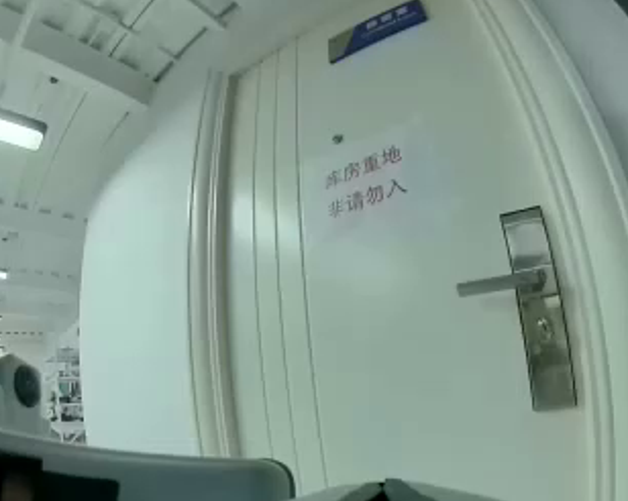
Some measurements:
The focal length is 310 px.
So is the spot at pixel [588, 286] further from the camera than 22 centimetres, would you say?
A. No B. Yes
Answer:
B
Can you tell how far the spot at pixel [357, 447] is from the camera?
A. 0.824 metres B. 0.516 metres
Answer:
B
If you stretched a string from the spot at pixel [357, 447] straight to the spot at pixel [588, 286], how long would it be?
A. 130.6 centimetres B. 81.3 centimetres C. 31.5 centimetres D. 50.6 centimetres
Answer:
D
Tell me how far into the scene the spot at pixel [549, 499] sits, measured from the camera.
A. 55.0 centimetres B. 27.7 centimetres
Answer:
B
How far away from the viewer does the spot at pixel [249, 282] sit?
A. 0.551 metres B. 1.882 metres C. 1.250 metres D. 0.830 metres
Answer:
D
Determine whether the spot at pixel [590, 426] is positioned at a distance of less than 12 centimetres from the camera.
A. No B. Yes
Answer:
A
